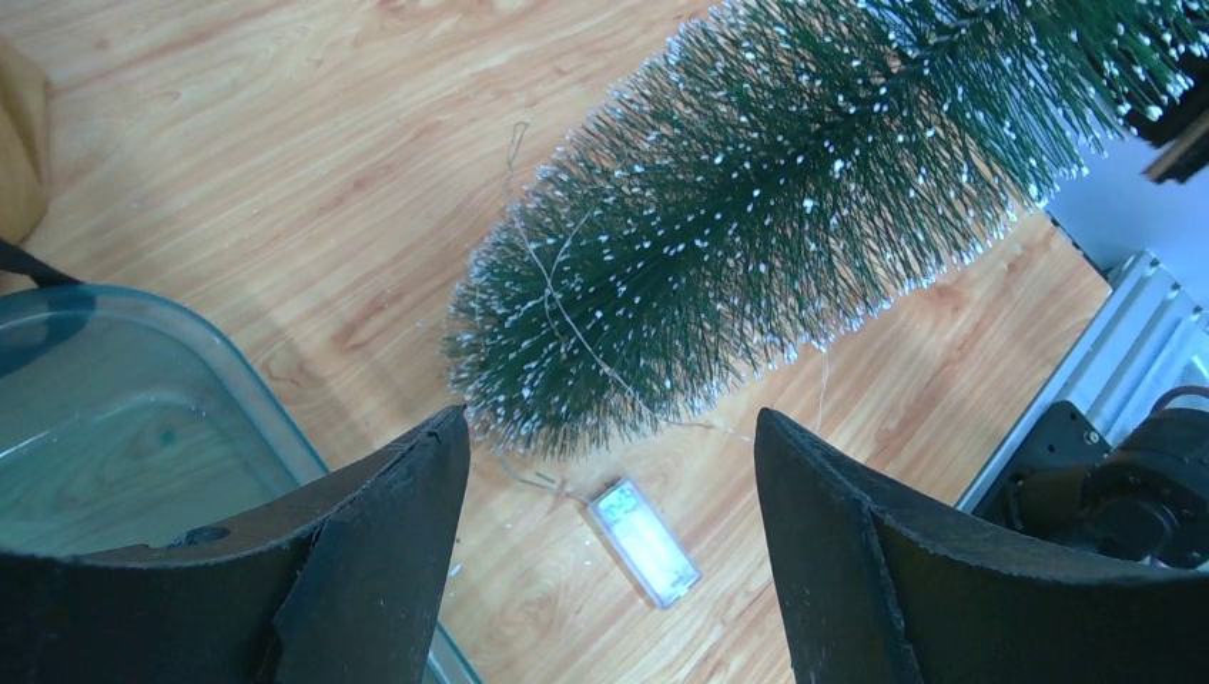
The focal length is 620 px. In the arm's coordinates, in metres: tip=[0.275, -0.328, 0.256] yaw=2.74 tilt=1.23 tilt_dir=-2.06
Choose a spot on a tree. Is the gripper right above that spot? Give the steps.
Tree: at (811, 157)
Where the gripper would land: (511, 503)
Error right in the image ≈ 0.051 m
Error up in the image ≈ 0.072 m
Image right, in the arm's axes = (cos(yaw), sin(yaw)) = (cos(2.74), sin(2.74)) = (-0.920, 0.391)
Image up, in the arm's axes = (-sin(yaw), cos(yaw)) = (-0.391, -0.920)
Move = error right × image right + error up × image up = 0.051 × (-0.920, 0.391) + 0.072 × (-0.391, -0.920) = (-0.075, -0.046) m
Goal = tip + move = (0.275, -0.328) + (-0.075, -0.046) = (0.200, -0.374) m
Length of the move = √((-0.075)² + (-0.046)²) = 0.088 m
Lined up (within 0.02 m)? 0.088 ≥ 0.02, so no
